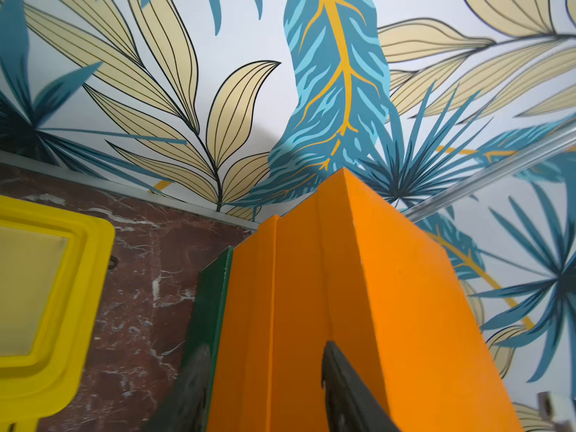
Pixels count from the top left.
dist point (288, 327) to point (21, 238), in cm? Answer in JSON. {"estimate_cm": 25.3}
In this image, which is closer: point (170, 352) or point (39, 246)? Answer in JSON. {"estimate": "point (39, 246)"}
Which lies at a shorter distance from the camera: point (130, 14) or point (143, 90)? Answer in JSON. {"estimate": "point (130, 14)"}
In terms of distance to the camera, which is greater: point (21, 238) or point (81, 197)? Answer in JSON. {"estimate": "point (81, 197)"}
What depth would a depth sensor at the camera report for point (288, 327), in cm? Answer in JSON. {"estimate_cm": 24.4}
how far away is point (81, 197) from point (39, 246)
I need it in cm. Answer in JSON. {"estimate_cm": 24.3}
